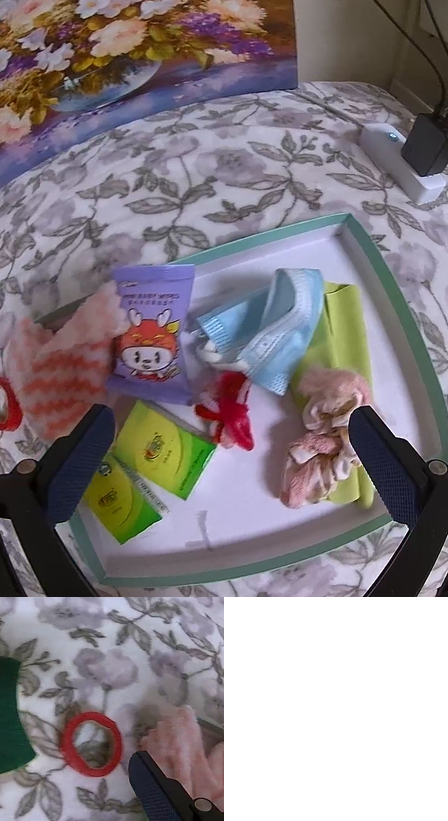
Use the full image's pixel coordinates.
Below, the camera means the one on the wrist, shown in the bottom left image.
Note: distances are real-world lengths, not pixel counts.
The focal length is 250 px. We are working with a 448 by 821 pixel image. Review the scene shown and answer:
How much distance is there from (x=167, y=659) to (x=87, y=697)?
0.361ft

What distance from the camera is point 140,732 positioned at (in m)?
0.251

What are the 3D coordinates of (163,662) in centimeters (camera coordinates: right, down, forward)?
(6.1, -5.1, 28.3)

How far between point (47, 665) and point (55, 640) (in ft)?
0.098

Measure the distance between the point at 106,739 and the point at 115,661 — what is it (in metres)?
0.082

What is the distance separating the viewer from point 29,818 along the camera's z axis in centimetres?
19.5

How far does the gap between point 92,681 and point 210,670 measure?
16.3cm

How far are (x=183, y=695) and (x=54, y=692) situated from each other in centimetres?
14.5

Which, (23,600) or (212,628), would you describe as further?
(212,628)

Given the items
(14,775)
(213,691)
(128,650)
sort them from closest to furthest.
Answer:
(14,775), (128,650), (213,691)

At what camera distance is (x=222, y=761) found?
0.232 metres

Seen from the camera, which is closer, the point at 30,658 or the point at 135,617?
the point at 30,658

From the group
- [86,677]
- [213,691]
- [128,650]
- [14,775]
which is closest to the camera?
[14,775]

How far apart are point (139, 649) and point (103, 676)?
0.188 feet

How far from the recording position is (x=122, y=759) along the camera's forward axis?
0.778 ft

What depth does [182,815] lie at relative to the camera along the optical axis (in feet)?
0.258

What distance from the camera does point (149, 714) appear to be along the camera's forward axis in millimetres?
259

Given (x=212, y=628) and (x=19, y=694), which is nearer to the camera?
(x=19, y=694)

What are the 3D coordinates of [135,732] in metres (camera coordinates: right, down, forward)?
(0.023, 0.023, 0.249)

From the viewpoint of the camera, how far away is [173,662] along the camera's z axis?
288 mm

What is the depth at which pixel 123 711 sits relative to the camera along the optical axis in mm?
250

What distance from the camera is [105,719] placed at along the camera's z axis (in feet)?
0.736

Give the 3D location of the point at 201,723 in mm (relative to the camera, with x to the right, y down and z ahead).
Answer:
(94, 16, 249)
